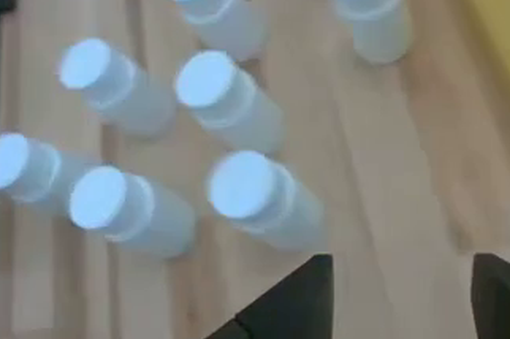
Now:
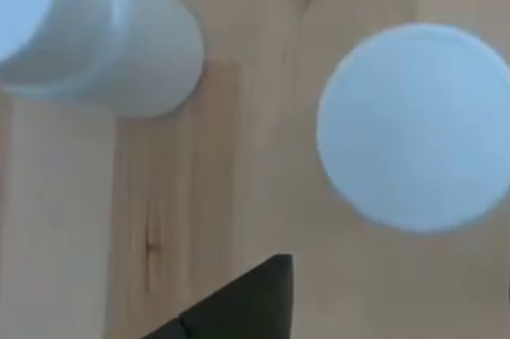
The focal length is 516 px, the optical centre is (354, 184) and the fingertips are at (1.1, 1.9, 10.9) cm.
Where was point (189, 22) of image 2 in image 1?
[187, 212]
